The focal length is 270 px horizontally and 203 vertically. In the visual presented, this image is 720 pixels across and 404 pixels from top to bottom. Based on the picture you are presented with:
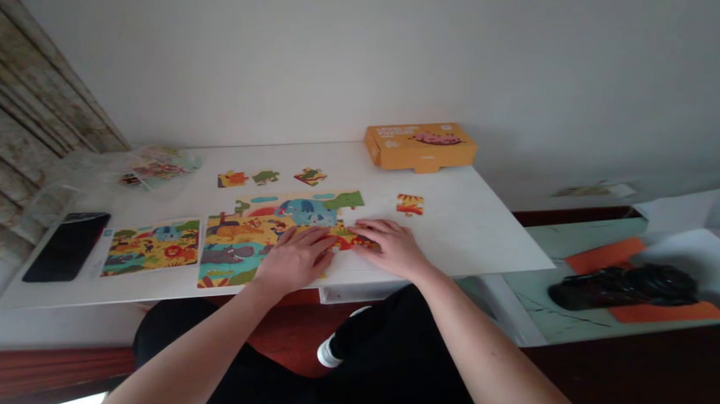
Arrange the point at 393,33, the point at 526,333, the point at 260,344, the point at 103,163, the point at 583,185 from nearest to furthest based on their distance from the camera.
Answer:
the point at 103,163 < the point at 393,33 < the point at 526,333 < the point at 260,344 < the point at 583,185

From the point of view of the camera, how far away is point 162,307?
1.827ft

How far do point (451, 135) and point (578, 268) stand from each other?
59.3 cm

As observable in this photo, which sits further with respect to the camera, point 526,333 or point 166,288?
point 526,333

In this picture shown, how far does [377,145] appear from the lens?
0.623 meters

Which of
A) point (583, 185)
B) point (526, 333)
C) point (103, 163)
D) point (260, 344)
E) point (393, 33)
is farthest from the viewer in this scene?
point (583, 185)

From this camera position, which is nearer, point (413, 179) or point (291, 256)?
point (291, 256)

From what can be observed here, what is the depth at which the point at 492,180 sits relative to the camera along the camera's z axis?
44.88 inches

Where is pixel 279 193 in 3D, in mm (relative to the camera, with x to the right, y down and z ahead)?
(-173, -25, 554)

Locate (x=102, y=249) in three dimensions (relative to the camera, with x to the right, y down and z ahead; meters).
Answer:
(-0.455, 0.115, 0.408)

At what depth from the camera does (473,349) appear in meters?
0.379

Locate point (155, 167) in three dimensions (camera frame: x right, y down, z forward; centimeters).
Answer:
(-44.3, -9.7, 50.7)

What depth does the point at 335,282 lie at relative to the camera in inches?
17.71

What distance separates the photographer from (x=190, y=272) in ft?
1.351

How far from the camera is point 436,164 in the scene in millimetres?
666

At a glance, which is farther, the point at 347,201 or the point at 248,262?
the point at 347,201

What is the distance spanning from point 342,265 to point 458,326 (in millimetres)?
186

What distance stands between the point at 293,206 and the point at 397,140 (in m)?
0.316

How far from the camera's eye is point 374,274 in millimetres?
483

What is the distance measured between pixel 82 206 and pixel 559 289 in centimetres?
109.8

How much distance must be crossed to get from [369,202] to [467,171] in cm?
26.8

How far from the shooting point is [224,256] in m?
0.439

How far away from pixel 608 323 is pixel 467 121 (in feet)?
2.435
